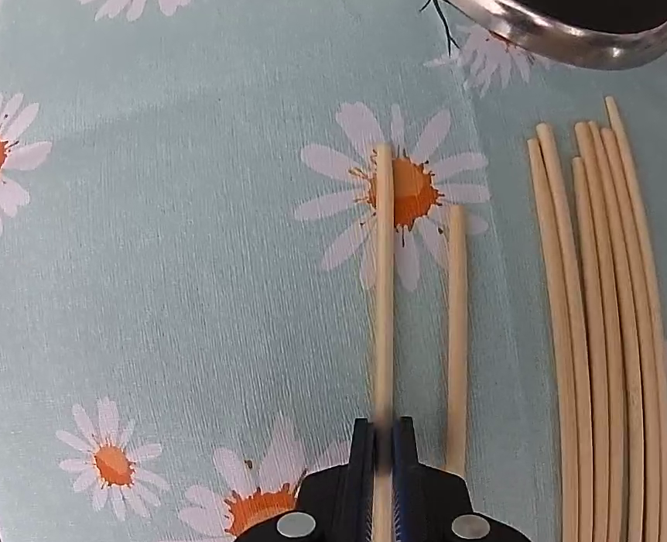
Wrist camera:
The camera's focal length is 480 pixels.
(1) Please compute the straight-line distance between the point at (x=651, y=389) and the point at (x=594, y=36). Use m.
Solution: ~0.119 meters
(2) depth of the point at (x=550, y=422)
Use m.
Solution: ~0.124 meters
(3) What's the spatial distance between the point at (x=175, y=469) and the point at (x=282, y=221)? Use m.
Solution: ~0.078 meters
